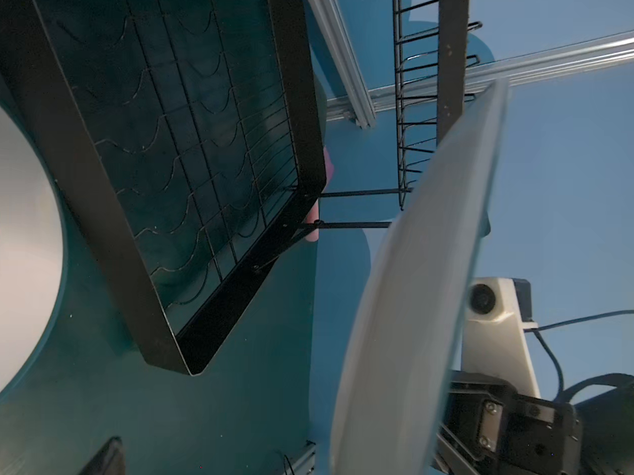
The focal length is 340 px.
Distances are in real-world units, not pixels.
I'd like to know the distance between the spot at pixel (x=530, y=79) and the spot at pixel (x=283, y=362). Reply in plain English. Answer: Roughly 27 inches in a straight line.
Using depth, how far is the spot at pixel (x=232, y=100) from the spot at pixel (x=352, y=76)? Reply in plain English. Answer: approx 13 inches
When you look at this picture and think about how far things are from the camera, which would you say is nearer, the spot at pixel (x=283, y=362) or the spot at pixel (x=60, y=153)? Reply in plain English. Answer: It's the spot at pixel (x=60, y=153).
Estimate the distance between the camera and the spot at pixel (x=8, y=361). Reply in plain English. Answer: Its depth is about 6 inches.
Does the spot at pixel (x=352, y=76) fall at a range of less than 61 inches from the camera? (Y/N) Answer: Y.
